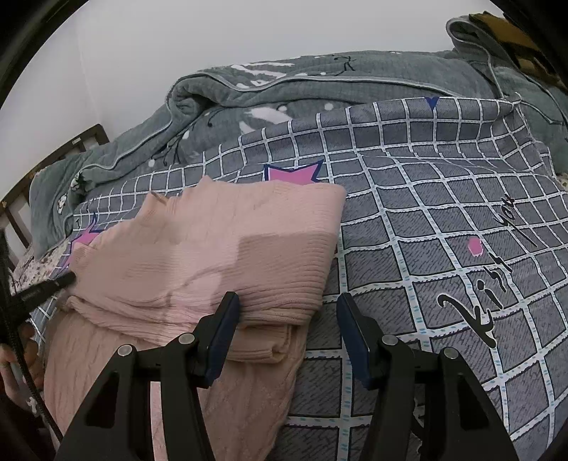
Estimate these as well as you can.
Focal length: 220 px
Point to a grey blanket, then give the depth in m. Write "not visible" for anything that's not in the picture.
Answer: (x=320, y=92), 0.29 meters
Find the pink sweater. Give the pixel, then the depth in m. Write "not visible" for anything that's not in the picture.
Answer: (x=220, y=255), 0.16 meters
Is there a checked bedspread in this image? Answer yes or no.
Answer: Yes
